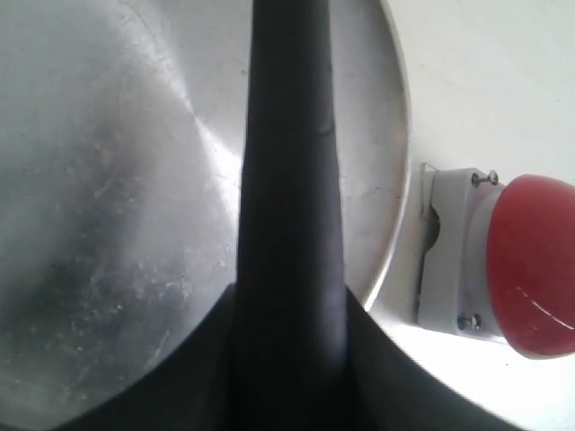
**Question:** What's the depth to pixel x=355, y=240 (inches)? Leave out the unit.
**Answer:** 7.5

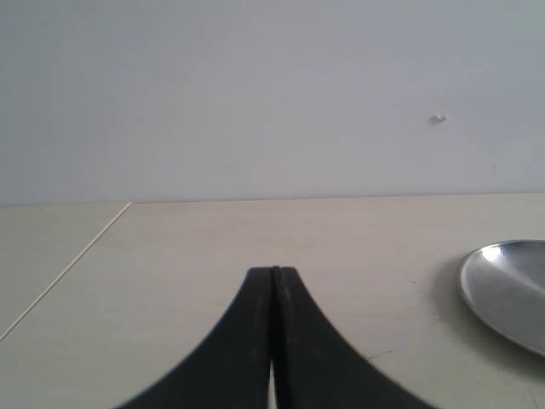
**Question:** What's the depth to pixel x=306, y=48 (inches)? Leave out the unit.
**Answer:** 23.4

